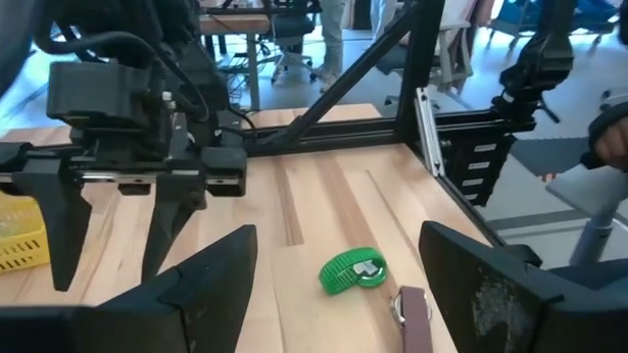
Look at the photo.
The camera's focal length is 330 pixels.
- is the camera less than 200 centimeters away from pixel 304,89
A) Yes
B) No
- B
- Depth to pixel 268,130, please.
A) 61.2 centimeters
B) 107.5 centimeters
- A
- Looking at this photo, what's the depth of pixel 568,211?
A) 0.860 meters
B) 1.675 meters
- B
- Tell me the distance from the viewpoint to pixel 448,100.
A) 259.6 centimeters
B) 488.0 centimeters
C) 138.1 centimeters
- A
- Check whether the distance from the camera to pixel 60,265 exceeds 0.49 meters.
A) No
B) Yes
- A
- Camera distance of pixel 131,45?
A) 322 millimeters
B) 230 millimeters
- B
